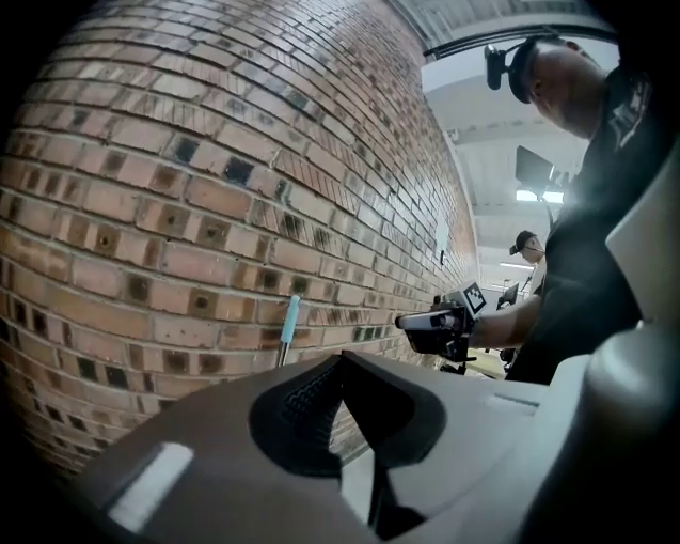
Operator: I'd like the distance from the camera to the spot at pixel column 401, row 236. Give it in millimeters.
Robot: 610mm
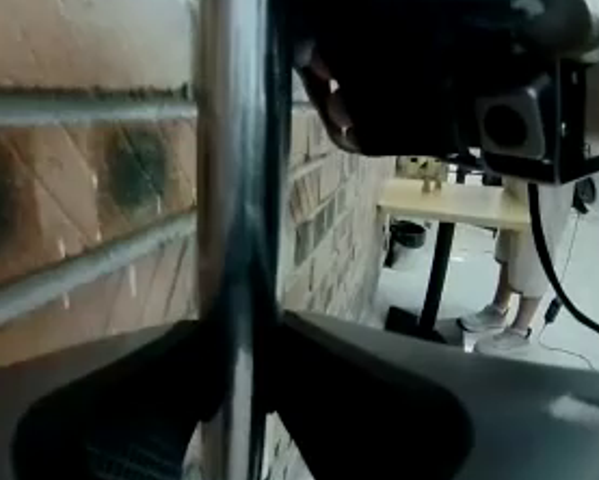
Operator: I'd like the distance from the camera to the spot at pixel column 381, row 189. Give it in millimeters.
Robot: 1383mm
